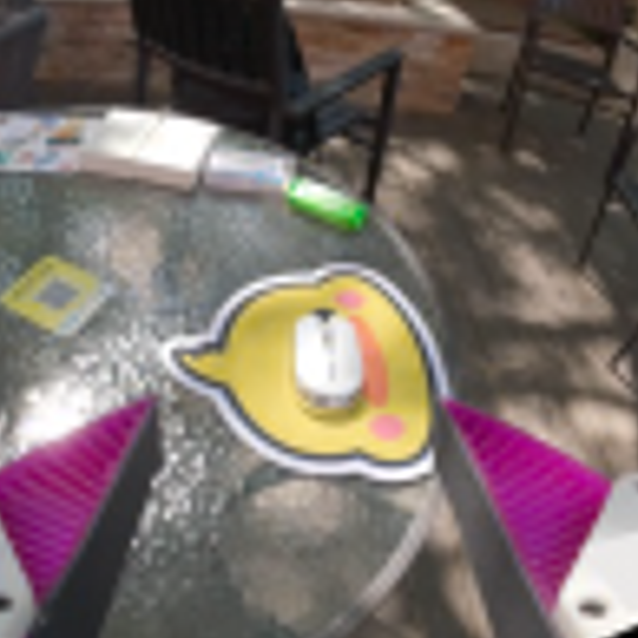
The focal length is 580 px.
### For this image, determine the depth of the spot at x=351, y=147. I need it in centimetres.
233.4

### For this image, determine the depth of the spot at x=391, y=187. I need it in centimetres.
212.2

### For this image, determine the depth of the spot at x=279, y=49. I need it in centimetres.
103.2

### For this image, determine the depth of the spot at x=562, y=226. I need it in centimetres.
209.1

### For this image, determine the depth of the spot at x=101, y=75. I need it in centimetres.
235.3

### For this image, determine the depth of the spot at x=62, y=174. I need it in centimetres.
63.9

